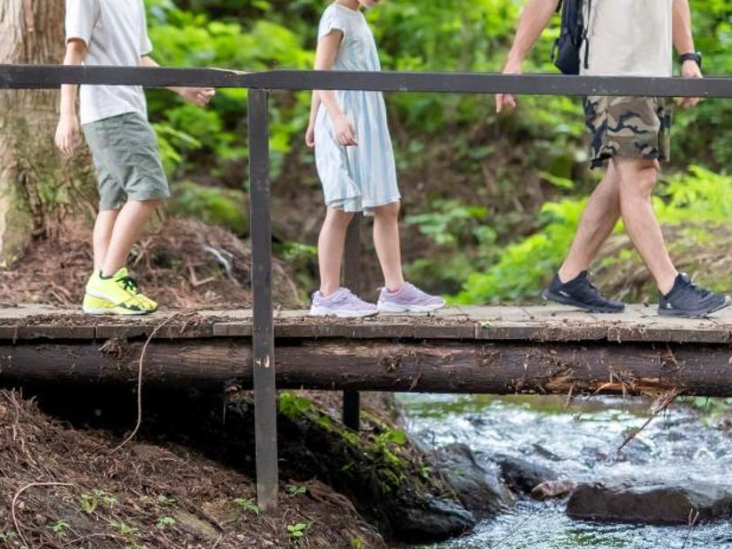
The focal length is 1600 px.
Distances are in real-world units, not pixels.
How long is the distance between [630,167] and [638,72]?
37cm

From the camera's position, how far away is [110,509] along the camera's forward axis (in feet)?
18.2

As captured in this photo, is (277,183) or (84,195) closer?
(84,195)

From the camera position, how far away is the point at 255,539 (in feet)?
19.2

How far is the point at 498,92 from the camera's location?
603 cm

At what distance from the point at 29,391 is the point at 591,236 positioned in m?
2.35

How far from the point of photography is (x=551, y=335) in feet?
20.0

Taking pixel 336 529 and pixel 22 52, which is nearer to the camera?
pixel 336 529

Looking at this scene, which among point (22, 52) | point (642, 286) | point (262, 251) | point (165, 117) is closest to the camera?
point (262, 251)

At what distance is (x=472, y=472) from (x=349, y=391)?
102cm

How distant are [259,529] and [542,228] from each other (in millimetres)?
8356

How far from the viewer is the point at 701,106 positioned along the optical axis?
630 inches

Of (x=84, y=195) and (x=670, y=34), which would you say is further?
(x=84, y=195)

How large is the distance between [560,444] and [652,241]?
116 inches

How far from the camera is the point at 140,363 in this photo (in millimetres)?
6046

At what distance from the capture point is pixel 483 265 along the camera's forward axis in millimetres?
13461

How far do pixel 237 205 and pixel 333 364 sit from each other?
248 inches

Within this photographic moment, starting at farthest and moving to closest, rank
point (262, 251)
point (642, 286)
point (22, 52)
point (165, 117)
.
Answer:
1. point (165, 117)
2. point (642, 286)
3. point (22, 52)
4. point (262, 251)

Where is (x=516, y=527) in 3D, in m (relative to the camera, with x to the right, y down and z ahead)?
(0.66, 1.10, 7.10)

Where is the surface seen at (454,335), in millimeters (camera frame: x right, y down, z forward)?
(335, 232, 6135)

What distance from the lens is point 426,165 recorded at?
14630mm

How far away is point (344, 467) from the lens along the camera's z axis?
6.98 m

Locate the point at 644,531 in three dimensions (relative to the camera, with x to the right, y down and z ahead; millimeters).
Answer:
(1196, 1102, 6996)
